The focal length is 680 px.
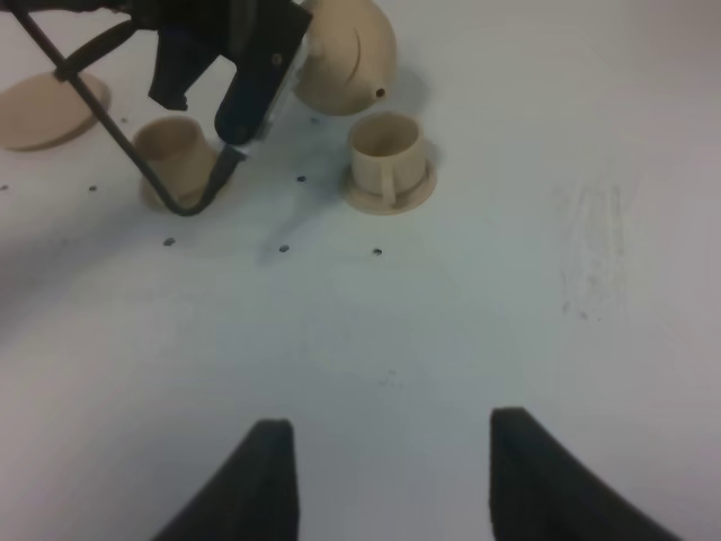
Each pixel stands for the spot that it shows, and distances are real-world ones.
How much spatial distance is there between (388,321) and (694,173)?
251 millimetres

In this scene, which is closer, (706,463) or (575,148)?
(706,463)

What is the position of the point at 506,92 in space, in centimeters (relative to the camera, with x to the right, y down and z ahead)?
(12.7, -15.6, 58.4)

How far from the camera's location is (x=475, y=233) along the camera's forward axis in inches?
18.97

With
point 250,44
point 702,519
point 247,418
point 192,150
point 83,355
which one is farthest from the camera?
point 192,150

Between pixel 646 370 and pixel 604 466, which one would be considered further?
pixel 646 370

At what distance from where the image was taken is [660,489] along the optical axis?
0.349 m

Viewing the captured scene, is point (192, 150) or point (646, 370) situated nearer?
point (646, 370)

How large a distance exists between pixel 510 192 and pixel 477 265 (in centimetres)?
7.6

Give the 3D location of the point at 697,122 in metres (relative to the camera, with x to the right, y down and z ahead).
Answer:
(0.262, -0.118, 0.530)

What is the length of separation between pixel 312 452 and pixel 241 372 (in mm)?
75

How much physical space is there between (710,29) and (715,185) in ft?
0.680

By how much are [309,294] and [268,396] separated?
81 mm

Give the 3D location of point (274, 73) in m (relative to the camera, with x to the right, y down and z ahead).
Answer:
(-0.046, -0.111, 0.376)

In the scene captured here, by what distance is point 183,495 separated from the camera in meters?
0.379

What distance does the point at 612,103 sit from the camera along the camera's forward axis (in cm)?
55.7

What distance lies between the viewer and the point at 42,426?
41.9 cm

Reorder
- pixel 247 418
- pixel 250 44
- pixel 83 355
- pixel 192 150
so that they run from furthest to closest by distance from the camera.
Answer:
pixel 192 150, pixel 83 355, pixel 247 418, pixel 250 44

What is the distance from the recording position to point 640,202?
48.2 cm

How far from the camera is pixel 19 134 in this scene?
0.615m

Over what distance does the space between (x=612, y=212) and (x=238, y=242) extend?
10.60 inches

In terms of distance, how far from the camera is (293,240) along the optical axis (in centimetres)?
49.9

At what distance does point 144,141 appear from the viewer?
53.5 cm
